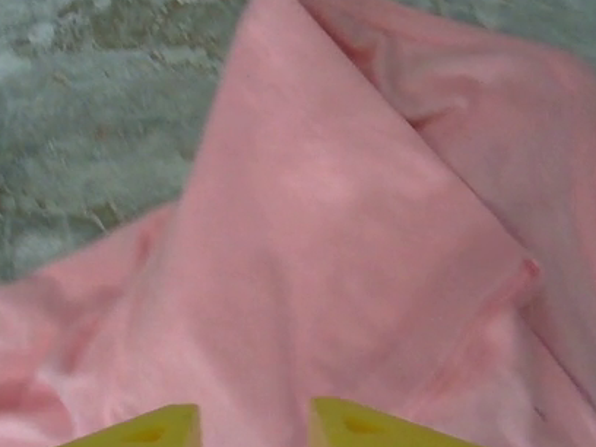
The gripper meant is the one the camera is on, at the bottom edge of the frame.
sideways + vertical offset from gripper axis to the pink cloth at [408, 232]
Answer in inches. 2.3 inches right, then 1.0 inches down.
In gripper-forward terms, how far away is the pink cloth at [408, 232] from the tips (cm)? About 12.0 centimetres.
